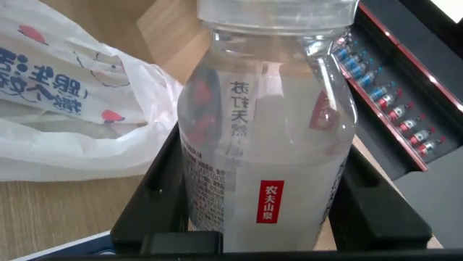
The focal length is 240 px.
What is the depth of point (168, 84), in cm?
35.8
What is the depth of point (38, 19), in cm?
27.0
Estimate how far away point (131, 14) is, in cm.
61.1
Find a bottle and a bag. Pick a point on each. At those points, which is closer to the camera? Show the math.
Bottle: at (409, 123), depth: about 174.7 cm
Bag: at (89, 98), depth: about 31.8 cm
Compare the depths: 31.8 < 174.7
Closer to the camera: bag
